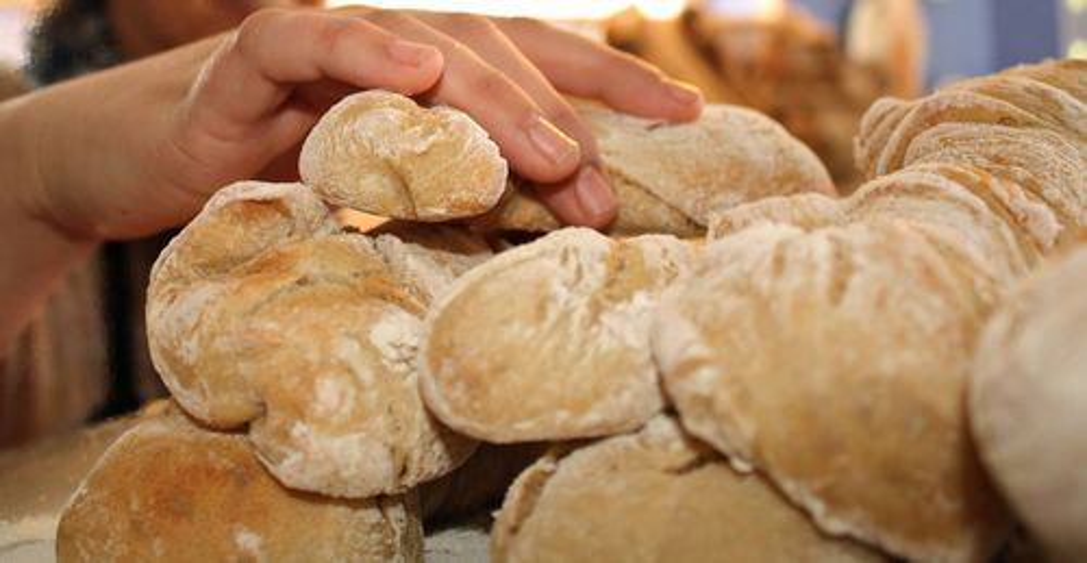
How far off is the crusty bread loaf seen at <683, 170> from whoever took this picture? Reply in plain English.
Estimated at 599 mm.
